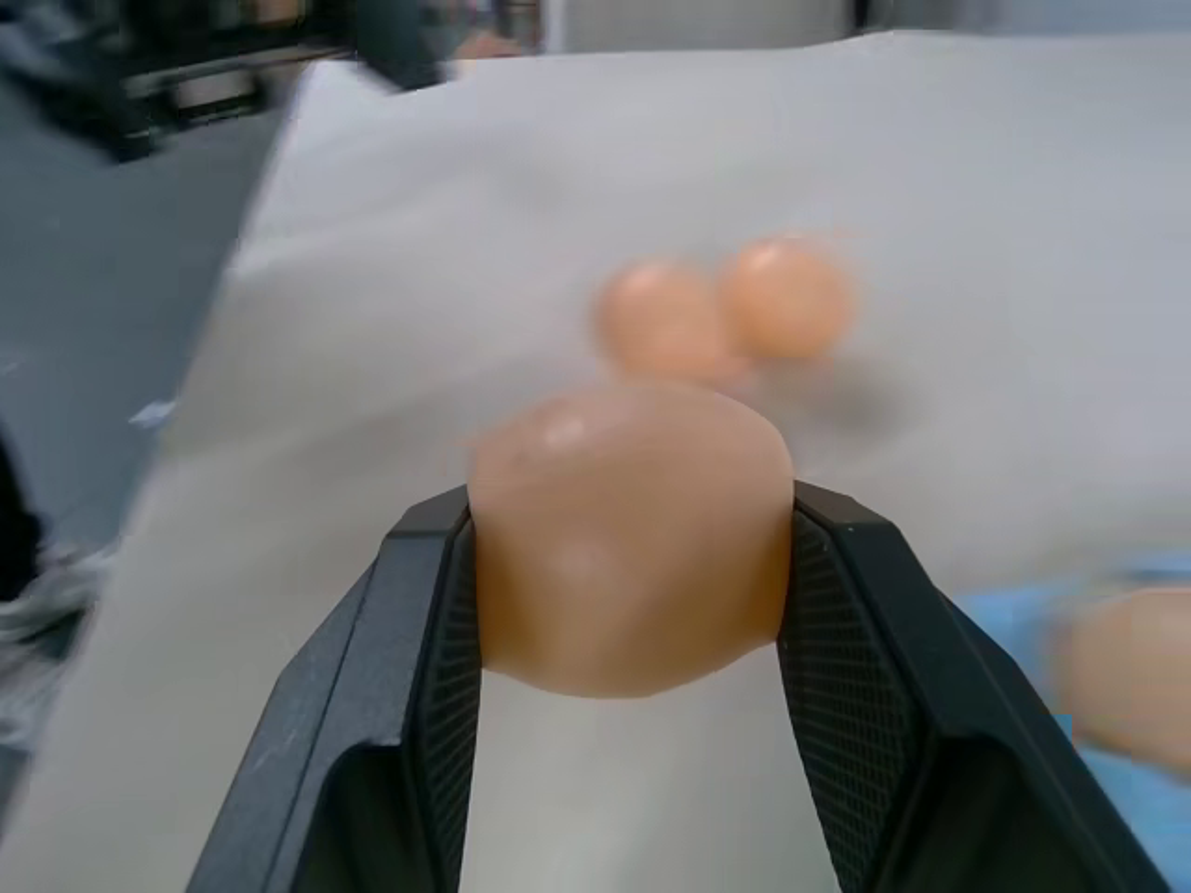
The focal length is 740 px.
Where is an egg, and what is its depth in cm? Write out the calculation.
Pixel: (635, 503)
Edge pixels: (477, 540), (789, 540)
Apparent span = 789 - 477 = 312 px
True span ≈ 3.5 cm
Depth = focal length · true span / apparent span = 740 · 3.5 / 312 = 8.3 cm
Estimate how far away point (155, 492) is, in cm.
21.6
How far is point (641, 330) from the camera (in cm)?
23.6
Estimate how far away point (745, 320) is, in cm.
25.0
